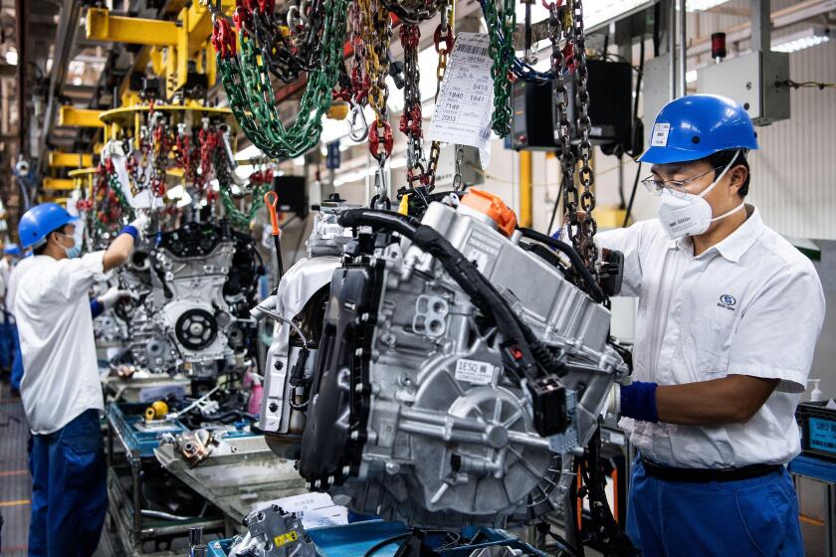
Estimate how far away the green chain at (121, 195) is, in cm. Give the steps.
Edges: (109, 173), (132, 220)
Real size ≈ 41.6 cm
Size in pixels = √((132 − 109)² + (220 − 173)²) = 52 px
Focal length ≈ 810 px
Distance = focal length × real size ÷ size in pixels = 810 × 41.6 ÷ 52 = 648.0 cm
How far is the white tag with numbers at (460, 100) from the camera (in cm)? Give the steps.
Edges: (460, 33), (485, 168)
Real size ≈ 42.8 cm
Size in pixels = √((485 − 460)² + (168 − 33)²) = 137 px
Distance = focal length × real size ÷ size in pixels = 810 × 42.8 ÷ 137 = 253.1 cm
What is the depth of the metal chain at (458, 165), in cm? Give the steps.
Edges: (458, 144), (458, 191)
Real size ≈ 14.4 cm
Size in pixels = 191 − 144 = 47 px
Distance = focal length × real size ÷ size in pixels = 810 × 14.4 ÷ 47 = 248.2 cm
